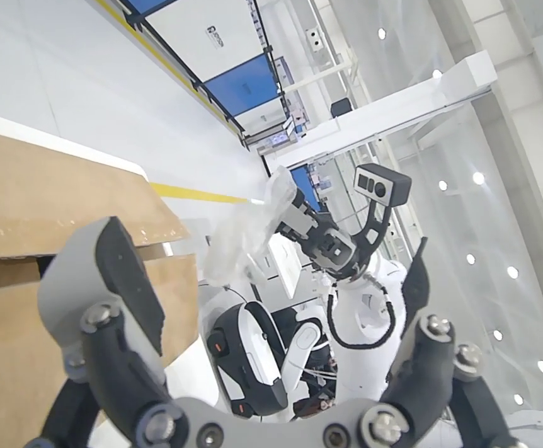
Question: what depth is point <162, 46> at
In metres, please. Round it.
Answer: approx. 3.02 metres

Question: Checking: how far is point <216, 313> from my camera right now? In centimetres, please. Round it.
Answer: approx. 220 centimetres

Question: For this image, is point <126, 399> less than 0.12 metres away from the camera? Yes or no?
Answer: yes

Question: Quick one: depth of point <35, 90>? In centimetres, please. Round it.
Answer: approx. 128 centimetres

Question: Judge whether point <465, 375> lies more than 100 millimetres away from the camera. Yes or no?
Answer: no

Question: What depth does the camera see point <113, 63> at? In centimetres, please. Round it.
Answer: approx. 203 centimetres

